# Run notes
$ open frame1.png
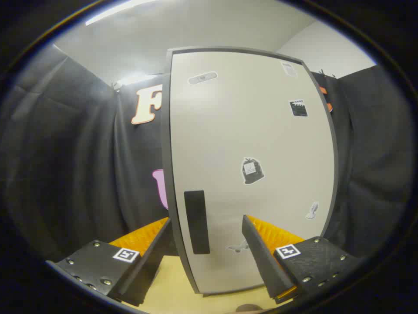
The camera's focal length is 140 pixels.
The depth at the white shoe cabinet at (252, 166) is 9.3 inches.
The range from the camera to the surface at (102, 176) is 25.3 inches.
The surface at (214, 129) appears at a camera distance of 9.5 inches.
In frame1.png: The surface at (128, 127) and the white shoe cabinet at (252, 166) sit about 32.1 inches from each other.
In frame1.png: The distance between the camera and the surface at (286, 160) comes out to 9.3 inches.
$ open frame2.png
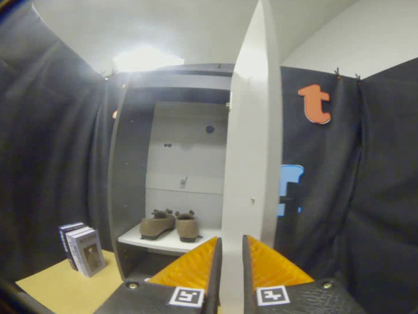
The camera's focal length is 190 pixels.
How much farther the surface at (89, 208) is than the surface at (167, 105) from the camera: 5.9 inches.
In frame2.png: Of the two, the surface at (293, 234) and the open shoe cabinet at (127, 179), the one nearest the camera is the open shoe cabinet at (127, 179).
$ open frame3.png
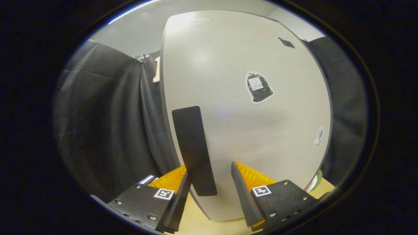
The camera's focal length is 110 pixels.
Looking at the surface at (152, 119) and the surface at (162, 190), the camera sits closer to the surface at (162, 190).
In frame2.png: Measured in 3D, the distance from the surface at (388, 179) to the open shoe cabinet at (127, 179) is 45.3 inches.
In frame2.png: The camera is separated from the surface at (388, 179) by 23.9 inches.
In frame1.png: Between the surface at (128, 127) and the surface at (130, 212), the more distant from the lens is the surface at (128, 127).
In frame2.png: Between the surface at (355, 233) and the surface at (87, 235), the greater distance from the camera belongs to the surface at (355, 233).
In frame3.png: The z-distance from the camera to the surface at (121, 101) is 18.8 inches.
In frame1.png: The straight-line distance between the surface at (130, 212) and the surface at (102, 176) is 11.4 inches.
